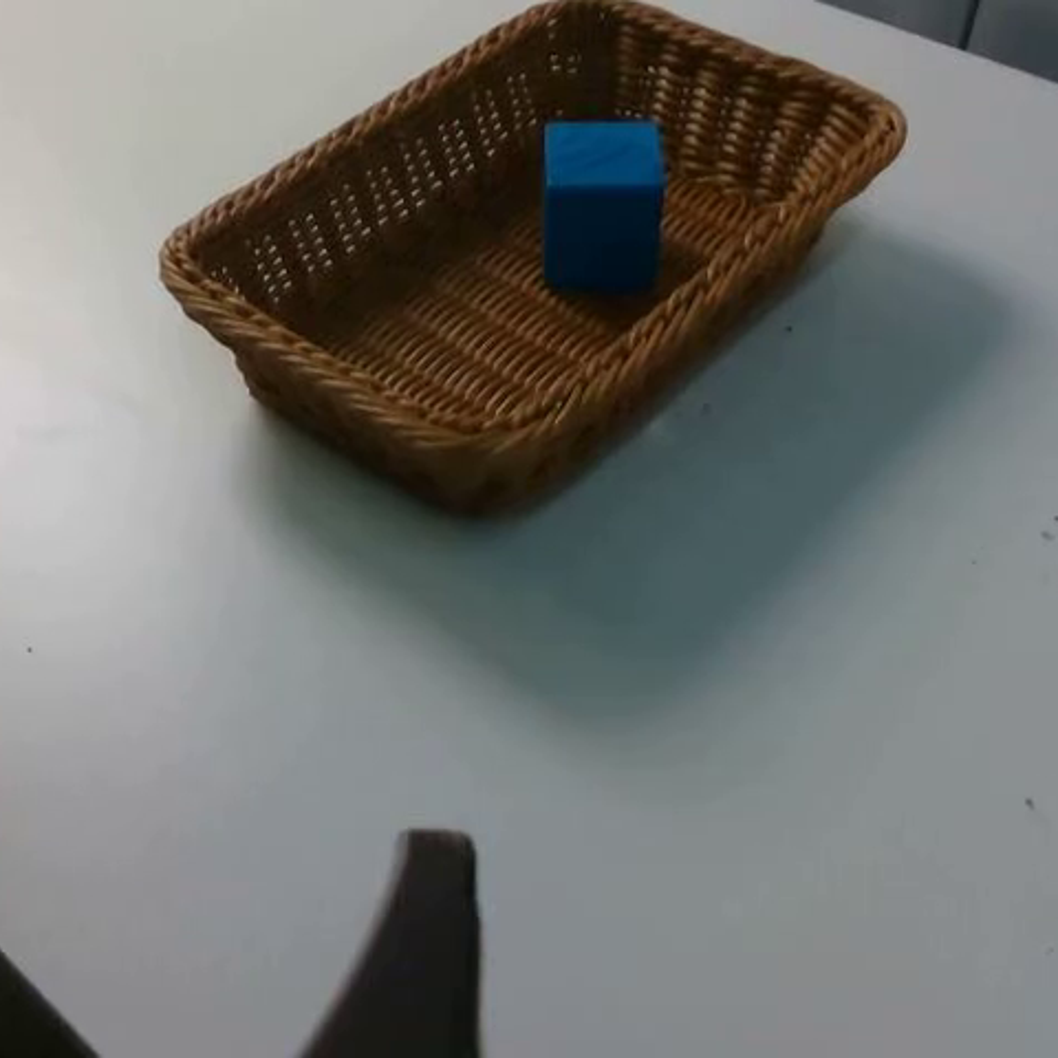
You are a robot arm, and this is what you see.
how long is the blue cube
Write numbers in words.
Seven centimetres
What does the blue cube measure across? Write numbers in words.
Five centimetres
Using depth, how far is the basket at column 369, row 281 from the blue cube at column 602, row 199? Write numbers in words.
Twelve centimetres
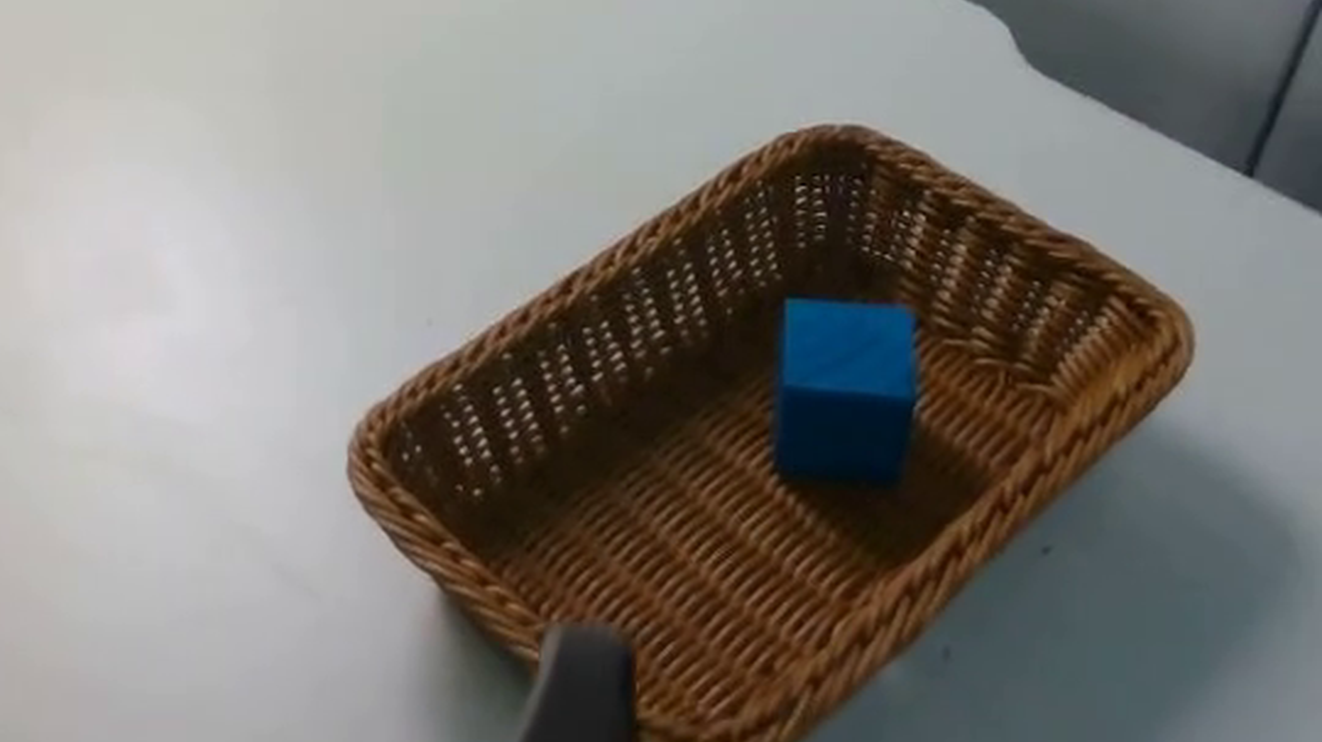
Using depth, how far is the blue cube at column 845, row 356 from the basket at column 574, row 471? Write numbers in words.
Twelve centimetres
